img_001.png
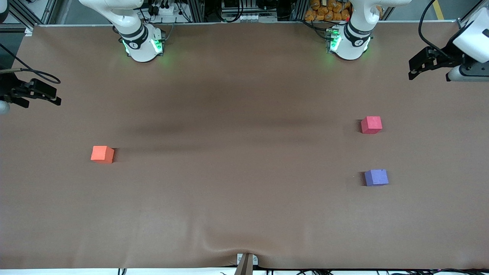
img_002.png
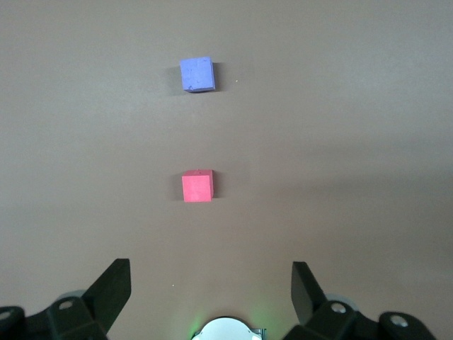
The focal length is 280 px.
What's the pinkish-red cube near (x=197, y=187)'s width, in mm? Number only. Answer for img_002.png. 68
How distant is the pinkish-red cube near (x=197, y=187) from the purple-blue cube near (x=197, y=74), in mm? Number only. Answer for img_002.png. 233
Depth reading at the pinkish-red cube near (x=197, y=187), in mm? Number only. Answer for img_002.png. 598
